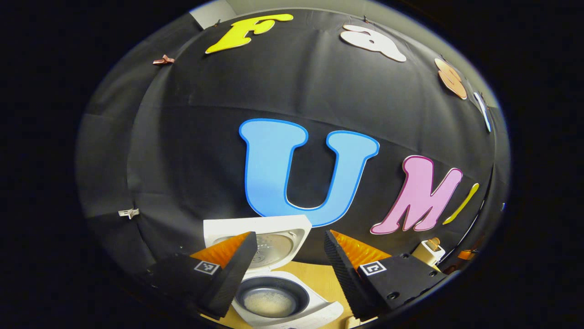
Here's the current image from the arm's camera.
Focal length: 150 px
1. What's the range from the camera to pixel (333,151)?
approximately 322 millimetres
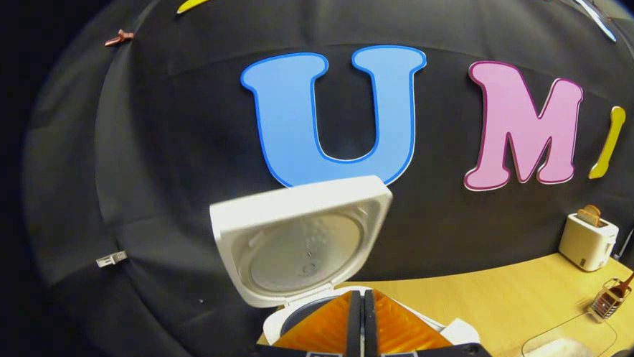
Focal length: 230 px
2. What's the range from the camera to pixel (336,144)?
approximately 410 millimetres
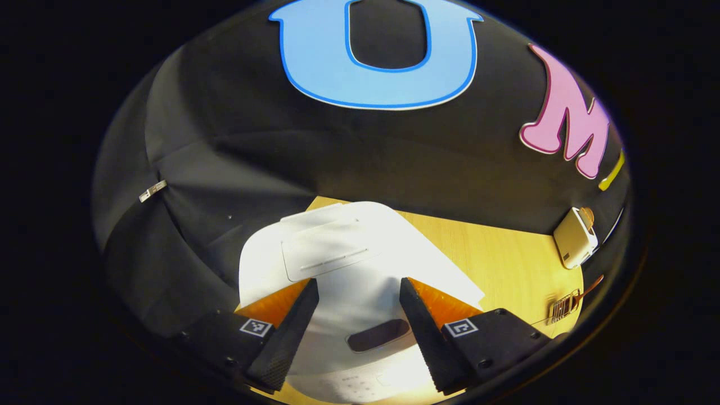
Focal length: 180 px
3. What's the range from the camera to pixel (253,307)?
approximately 91 millimetres
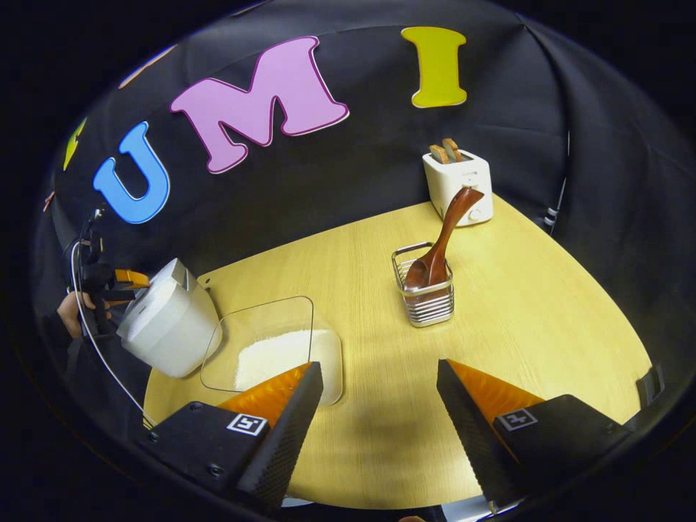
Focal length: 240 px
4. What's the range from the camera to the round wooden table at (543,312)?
approximately 263 millimetres
